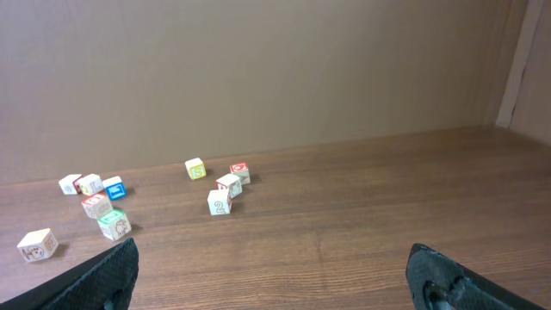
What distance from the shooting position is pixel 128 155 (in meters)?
0.618

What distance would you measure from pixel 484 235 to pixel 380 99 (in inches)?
13.42

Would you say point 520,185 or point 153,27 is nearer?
point 520,185

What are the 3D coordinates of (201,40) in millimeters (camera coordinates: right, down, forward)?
(-137, -217, 529)

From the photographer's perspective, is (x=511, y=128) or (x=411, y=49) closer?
(x=411, y=49)

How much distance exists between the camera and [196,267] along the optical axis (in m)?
0.346

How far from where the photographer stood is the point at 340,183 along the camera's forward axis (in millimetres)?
484

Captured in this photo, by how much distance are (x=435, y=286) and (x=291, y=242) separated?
0.986 ft

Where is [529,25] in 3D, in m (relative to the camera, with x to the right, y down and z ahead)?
(0.505, -0.254, 0.547)

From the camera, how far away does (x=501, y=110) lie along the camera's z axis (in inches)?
24.57

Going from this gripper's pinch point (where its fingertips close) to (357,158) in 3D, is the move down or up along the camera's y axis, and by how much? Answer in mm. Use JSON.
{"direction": "up", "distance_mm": 27}

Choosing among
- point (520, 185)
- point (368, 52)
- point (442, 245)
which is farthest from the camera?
point (368, 52)

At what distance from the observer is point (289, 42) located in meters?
0.542

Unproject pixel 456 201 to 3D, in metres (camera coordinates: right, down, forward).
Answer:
(0.269, 0.070, 0.405)

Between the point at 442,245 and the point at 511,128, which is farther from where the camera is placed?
the point at 511,128

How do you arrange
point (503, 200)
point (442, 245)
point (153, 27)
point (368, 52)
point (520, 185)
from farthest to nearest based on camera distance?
point (368, 52), point (153, 27), point (520, 185), point (503, 200), point (442, 245)

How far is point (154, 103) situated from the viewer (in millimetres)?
574

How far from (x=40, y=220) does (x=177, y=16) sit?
17.09 inches

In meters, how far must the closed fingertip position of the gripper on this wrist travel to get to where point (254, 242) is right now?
0.294

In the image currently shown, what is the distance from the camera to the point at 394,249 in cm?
33.8

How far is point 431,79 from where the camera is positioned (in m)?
0.589

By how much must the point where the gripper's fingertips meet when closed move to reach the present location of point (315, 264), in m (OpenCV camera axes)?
(0.051, 0.096, 0.236)

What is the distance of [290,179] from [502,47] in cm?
51.8

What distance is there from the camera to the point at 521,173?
45.3cm

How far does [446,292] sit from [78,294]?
0.094 meters

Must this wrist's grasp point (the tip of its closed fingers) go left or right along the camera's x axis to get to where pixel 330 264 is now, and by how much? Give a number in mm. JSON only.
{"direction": "right", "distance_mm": 67}

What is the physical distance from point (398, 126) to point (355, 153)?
0.445 feet
